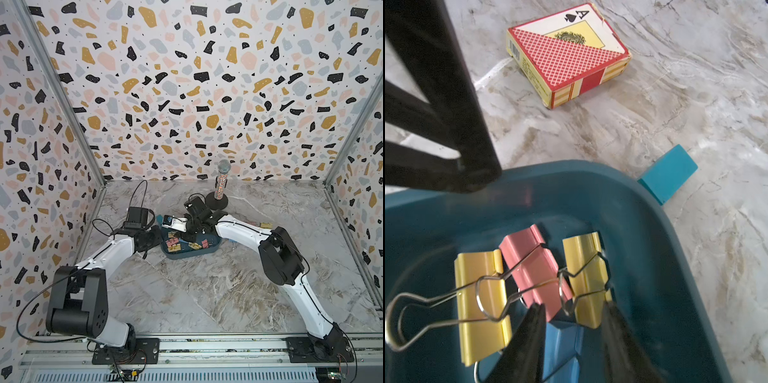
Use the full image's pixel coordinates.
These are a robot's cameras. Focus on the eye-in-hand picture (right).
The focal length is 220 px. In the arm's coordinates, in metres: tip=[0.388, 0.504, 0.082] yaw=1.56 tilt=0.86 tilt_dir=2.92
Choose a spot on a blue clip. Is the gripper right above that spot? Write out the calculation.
Blue clip: pixel (562, 344)
Where the gripper would land: (560, 303)
Offset right in the picture ~ 0.001 m
Offset up in the picture ~ -0.020 m
Picture right, in the arm's axes = (cos(yaw), sin(yaw)) = (cos(1.56), sin(1.56)) = (0.011, 1.000)
Picture up, in the arm's axes = (-sin(yaw), cos(yaw)) = (-1.000, 0.011)
Move = offset right * picture right + offset up * picture up = 0.001 * (0.011, 1.000) + (-0.020) * (-1.000, 0.011) = (0.020, 0.001) m
New position = tip + move = (0.388, 0.504) + (0.020, 0.001) = (0.408, 0.505) m
Distance to move = sqrt(0.020**2 + 0.001**2) = 0.02002 m
Lined up (within 0.02 m)? 0.02002 >= 0.02, so no
